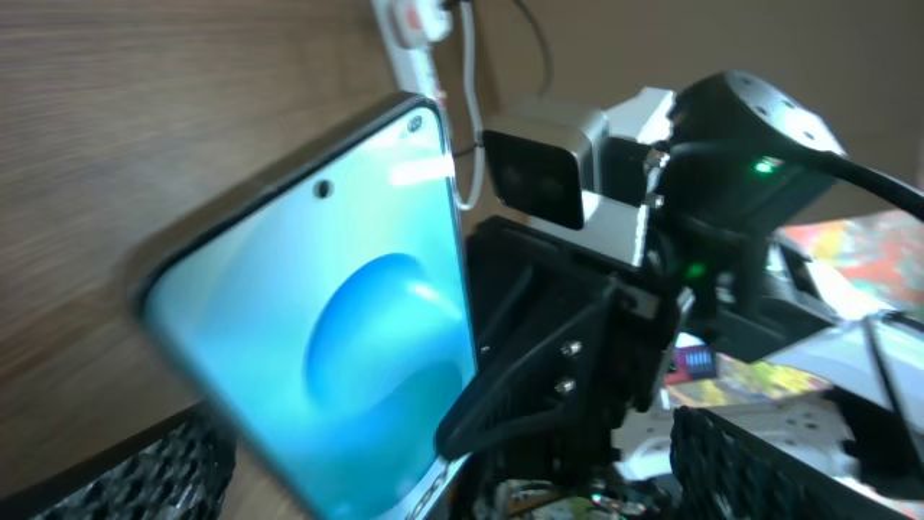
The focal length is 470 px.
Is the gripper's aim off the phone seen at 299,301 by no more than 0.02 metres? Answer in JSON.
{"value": false}
